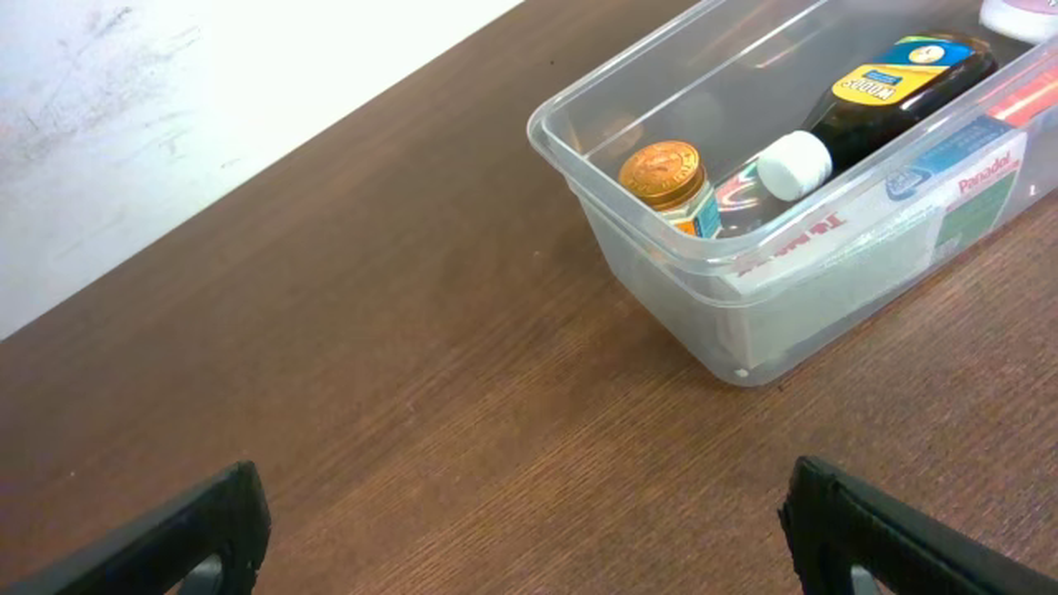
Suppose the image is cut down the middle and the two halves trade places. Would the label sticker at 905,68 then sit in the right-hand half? no
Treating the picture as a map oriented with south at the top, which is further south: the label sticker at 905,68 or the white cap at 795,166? the label sticker
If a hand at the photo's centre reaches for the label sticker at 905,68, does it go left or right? right
